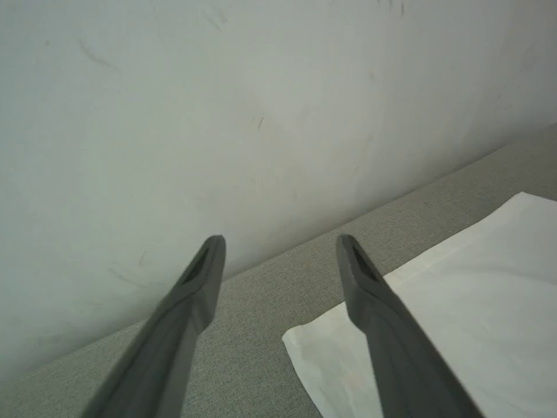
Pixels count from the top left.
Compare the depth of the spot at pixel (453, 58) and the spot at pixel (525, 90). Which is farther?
spot at pixel (525, 90)
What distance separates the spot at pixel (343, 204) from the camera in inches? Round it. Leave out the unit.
18
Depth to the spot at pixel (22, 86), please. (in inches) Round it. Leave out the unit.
9
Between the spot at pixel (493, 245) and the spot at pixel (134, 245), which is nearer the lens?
spot at pixel (493, 245)
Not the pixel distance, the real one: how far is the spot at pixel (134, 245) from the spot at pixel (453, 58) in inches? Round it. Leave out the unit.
18
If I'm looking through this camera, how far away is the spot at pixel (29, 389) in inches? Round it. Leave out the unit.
12
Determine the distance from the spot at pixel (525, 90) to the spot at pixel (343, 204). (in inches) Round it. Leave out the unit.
13
